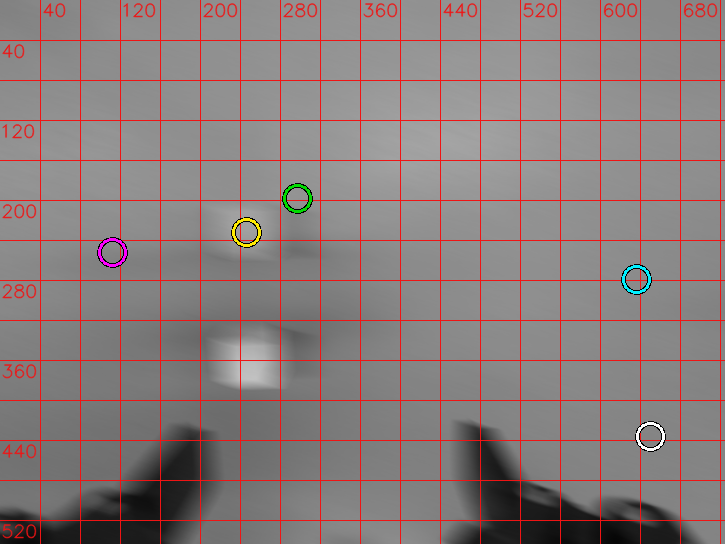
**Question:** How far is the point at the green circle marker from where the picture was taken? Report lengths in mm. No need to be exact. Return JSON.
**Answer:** {"value_mm": 570}

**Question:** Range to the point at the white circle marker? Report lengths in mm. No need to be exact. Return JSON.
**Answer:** {"value_mm": 633}

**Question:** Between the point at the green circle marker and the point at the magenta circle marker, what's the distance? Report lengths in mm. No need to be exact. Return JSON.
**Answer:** {"value_mm": 262}

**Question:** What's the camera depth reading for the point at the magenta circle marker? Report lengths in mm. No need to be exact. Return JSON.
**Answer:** {"value_mm": 586}

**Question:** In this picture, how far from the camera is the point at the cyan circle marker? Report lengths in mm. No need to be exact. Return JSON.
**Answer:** {"value_mm": 586}

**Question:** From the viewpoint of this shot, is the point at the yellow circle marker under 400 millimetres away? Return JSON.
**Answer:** {"value": false}

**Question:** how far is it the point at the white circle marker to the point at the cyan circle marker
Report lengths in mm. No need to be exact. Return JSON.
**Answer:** {"value_mm": 240}

